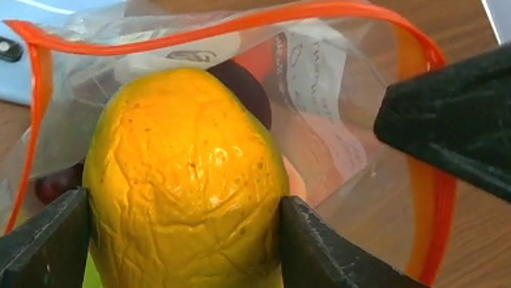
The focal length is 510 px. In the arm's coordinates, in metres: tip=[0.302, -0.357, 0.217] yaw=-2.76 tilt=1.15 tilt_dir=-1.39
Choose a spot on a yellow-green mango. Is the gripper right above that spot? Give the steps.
Yellow-green mango: at (184, 198)
Going straight down, the gripper lands at: (184, 207)
Gap right in the image ≈ -0.008 m
Gap up in the image ≈ 0.000 m
Image right, in the arm's axes = (cos(yaw), sin(yaw)) = (cos(-2.76), sin(-2.76)) = (-0.928, -0.372)
Image up, in the arm's axes = (-sin(yaw), cos(yaw)) = (0.372, -0.928)
Move = gap right × image right + gap up × image up = -0.008 × (-0.928, -0.372) + 0.000 × (0.372, -0.928) = (0.007, 0.003) m
Target = tip + move = (0.302, -0.357) + (0.007, 0.003) = (0.309, -0.354) m
Distance to move = √(0.007² + 0.003²) = 0.008 m
Lined up (within 0.02 m)? 0.008 < 0.02, so yes
